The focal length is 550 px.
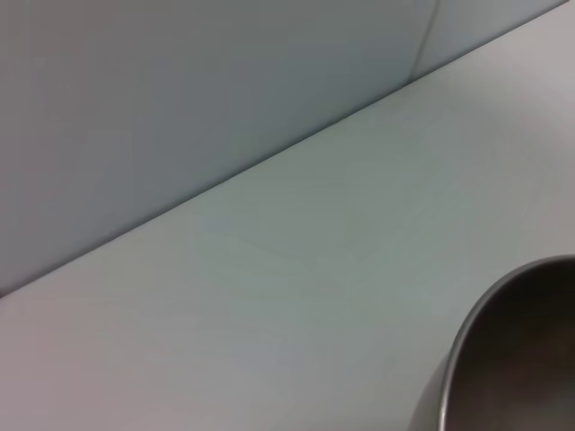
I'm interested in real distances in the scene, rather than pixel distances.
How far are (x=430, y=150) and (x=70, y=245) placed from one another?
291 mm

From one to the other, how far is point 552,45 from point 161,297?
494 millimetres

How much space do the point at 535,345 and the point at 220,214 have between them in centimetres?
21.7

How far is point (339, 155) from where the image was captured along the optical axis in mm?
444

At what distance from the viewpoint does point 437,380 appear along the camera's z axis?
32.9 centimetres

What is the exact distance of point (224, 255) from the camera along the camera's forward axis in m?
0.371

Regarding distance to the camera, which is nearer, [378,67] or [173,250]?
[173,250]

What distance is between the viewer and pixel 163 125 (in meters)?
0.332

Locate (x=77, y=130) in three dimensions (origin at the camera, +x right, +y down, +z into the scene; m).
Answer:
(-0.108, -0.046, 0.292)

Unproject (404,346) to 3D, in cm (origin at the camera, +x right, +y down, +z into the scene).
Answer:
(7.7, 8.0, 34.2)

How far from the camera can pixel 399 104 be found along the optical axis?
493 mm

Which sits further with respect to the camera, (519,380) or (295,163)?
(295,163)

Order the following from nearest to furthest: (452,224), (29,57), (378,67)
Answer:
(29,57) → (452,224) → (378,67)

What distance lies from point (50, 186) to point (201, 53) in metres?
0.113

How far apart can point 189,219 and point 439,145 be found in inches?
8.78

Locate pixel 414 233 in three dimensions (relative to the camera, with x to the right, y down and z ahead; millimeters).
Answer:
(97, 11, 401)

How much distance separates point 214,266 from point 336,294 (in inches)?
3.28

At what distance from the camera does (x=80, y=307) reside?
33.7 cm

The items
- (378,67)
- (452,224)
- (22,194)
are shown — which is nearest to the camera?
(22,194)

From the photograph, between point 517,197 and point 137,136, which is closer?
point 137,136

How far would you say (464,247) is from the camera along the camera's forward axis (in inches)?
15.60

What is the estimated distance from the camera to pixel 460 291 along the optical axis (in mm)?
372

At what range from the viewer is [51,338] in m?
0.323
